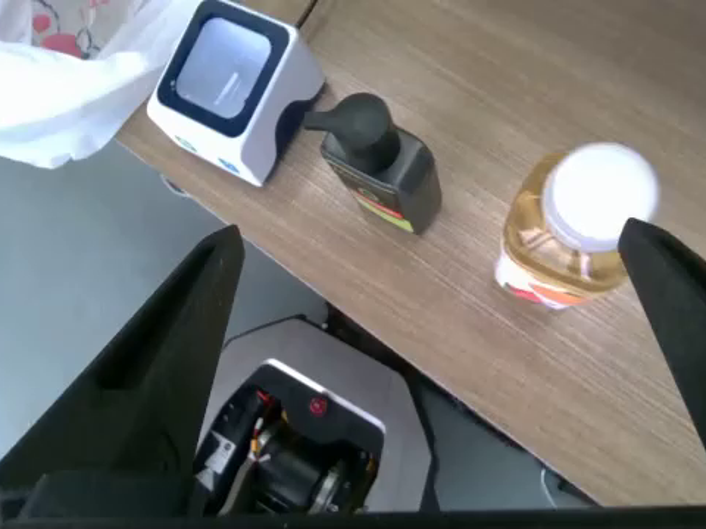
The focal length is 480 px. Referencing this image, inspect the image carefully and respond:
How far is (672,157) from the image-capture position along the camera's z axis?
1.121 feet

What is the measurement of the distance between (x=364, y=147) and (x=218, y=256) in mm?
156

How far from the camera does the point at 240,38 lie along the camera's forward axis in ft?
1.19

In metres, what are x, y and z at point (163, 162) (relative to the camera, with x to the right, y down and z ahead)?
(-0.165, -0.090, 0.435)

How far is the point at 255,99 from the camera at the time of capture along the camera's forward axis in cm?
35.3

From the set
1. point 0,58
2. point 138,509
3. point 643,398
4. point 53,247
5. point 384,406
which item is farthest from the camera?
point 53,247

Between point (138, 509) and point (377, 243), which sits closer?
point (138, 509)

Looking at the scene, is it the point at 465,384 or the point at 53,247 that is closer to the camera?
the point at 465,384

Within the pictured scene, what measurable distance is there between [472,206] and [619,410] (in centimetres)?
17.9

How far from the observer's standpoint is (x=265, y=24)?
0.36 m

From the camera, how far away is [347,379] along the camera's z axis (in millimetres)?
875

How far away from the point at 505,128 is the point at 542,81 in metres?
0.05

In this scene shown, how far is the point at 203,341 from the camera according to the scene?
0.323ft

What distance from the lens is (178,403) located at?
87mm

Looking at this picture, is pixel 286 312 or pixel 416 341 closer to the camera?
pixel 416 341

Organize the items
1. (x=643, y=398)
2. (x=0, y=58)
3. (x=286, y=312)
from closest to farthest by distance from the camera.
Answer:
(x=643, y=398) → (x=0, y=58) → (x=286, y=312)

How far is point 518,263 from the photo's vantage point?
22.9cm

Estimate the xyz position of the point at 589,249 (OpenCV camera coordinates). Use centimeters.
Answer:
(9.2, -0.6, 18.0)

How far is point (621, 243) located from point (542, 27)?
34.3cm

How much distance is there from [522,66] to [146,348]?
1.259 feet

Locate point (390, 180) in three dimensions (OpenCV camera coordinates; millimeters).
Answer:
(22, -49, 278)

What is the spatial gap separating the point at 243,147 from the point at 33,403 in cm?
122.5

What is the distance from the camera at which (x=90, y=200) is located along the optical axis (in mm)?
1354
